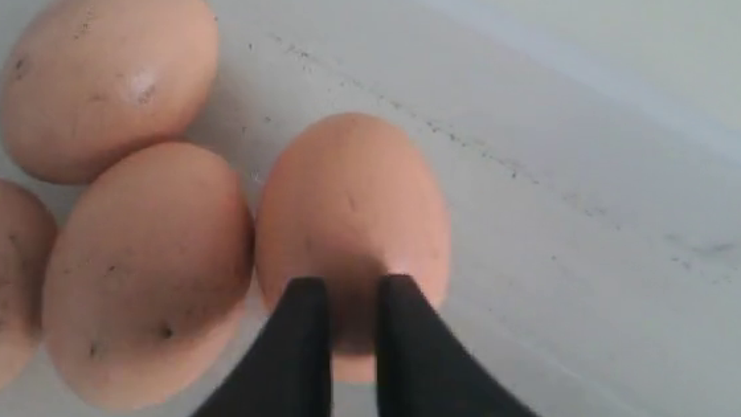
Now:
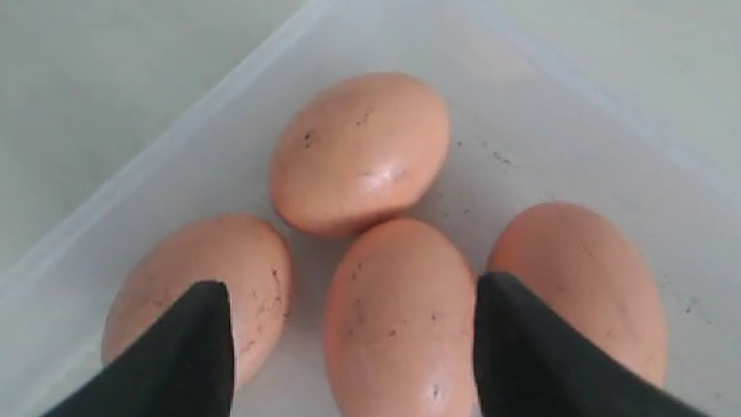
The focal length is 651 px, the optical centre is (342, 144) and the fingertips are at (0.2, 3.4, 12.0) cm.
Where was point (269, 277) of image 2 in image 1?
[5, 244]
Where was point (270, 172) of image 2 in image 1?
out of view
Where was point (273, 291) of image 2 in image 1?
[14, 259]
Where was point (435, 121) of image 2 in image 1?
[186, 21]
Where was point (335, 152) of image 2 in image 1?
[56, 79]
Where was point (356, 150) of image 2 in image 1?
[81, 72]
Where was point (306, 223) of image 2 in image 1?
[46, 168]
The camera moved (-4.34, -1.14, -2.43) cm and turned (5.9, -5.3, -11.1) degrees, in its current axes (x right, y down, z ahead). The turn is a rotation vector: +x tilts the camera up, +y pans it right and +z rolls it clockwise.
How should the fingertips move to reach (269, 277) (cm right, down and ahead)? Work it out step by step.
In image 1: (5, 244)
Lens distortion: small
Without the rotation = (5, 244) rotated by (-5.9, 5.3, 11.1) degrees = (55, 248)
Shift in x = 55 − 269 = -214 px
Pixels from centre = 55 − 342 = -287 px
Depth = (focal length × move right − pixels from centre × move ahead) ÷ shift = (651 × (-4.34) − (-287) × (-2.43)) ÷ (-214) = (-2825.34 − 697.41) ÷ (-214) = -3522.75 ÷ (-214) = 16.5 cm
Right of the camera = (x − centre x) × depth ÷ focal length = (269 − 342) × 16.5 ÷ 651 = -1.9 cm
Down from the camera = (y − centre y) × depth ÷ focal length = (277 − 144) × 16.5 ÷ 651 = 3.4 cm
Offset = (right, down, depth) − fingertips = (-1.9, 3.4, 16.5) − (0.2, 3.4, 12.0) = (-2.1, 0.0, 4.5) cm
Is that point where the fingertips would close? no
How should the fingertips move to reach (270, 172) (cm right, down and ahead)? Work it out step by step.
In image 1: out of view, so can't triangulate
Depth by eye ≈ 18.0 cm
Right of the camera = (x − centre x) × depth ÷ focal length = (270 − 342) × 18.0 ÷ 651 = -2.0 cm
Down from the camera = (y − centre y) × depth ÷ focal length = (172 − 144) × 18.0 ÷ 651 = 0.8 cm
Offset = (right, down, depth) − fingertips = (-2.0, 0.8, 18.0) − (0.2, 3.4, 12.0) = (-2.2, -2.6, 6.0) cm
Is that point where the fingertips would close? no
